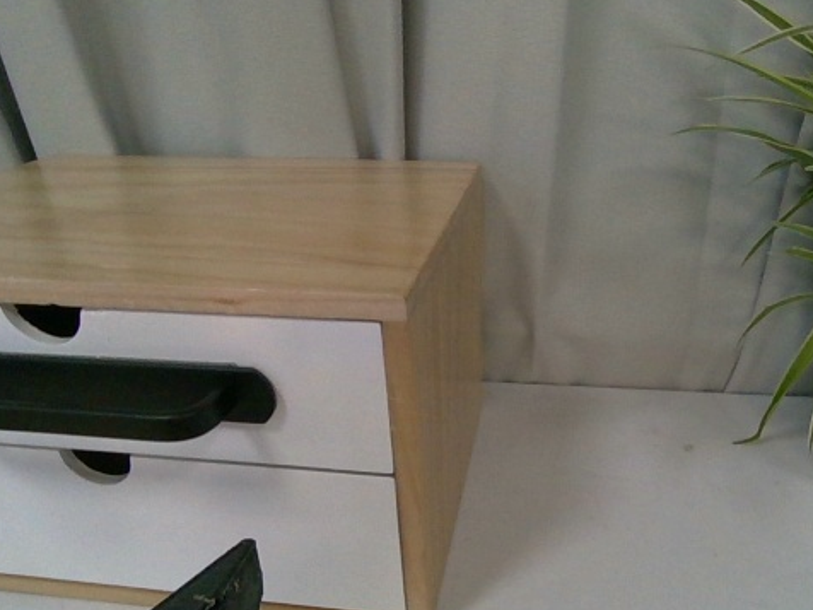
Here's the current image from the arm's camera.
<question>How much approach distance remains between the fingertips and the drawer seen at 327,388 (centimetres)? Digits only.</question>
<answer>18.9</answer>
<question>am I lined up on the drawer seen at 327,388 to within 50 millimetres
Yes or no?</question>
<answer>No.</answer>
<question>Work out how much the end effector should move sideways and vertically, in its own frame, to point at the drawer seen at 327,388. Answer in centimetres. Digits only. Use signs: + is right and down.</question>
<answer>(-7.3, 7.6)</answer>
